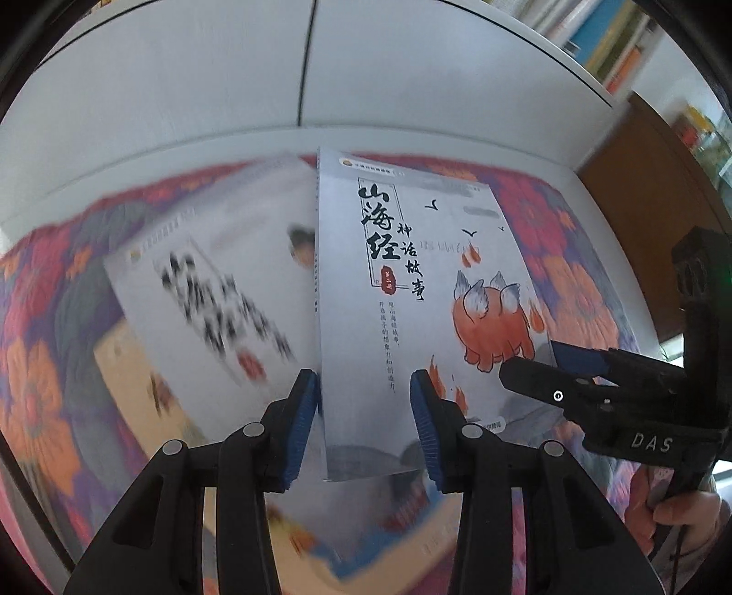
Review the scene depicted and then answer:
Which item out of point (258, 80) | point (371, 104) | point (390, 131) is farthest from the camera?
point (390, 131)

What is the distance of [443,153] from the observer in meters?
0.294

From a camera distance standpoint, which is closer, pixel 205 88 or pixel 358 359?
pixel 358 359

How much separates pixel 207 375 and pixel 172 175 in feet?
0.662

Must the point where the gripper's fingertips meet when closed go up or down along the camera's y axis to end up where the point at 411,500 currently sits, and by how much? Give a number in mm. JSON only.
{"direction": "down", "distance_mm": 75}

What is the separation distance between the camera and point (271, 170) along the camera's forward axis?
20.3 cm

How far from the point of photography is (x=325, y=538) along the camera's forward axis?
111 mm

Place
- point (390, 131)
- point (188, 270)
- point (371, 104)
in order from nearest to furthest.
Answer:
point (188, 270) < point (371, 104) < point (390, 131)

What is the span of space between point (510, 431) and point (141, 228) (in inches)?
12.20

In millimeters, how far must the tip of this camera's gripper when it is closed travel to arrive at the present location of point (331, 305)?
46

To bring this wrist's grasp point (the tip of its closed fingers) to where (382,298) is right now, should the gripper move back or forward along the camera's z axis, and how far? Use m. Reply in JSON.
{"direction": "forward", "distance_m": 0.031}

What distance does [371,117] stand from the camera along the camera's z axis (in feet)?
0.861

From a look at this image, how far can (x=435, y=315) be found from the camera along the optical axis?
0.538ft

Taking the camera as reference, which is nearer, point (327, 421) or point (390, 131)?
point (327, 421)

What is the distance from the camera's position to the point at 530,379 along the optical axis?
0.117 metres

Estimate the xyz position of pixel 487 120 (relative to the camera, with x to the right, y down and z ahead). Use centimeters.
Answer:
(16.2, -24.1, 28.1)

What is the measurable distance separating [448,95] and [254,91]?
0.690 ft

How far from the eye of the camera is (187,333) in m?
0.138

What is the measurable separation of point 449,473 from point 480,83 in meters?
0.362

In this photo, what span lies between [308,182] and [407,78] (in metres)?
0.166

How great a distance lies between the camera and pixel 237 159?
224 mm

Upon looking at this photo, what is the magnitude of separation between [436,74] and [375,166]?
14.5 cm

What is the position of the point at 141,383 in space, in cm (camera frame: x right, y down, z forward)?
(-13.0, 4.6, 12.2)

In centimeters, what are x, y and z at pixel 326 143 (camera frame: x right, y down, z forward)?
(-3.6, -16.0, 24.4)

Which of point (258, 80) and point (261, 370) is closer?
point (261, 370)

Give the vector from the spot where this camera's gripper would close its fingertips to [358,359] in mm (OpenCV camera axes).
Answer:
(-2, -7, 14)

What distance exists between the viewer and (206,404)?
0.126 metres
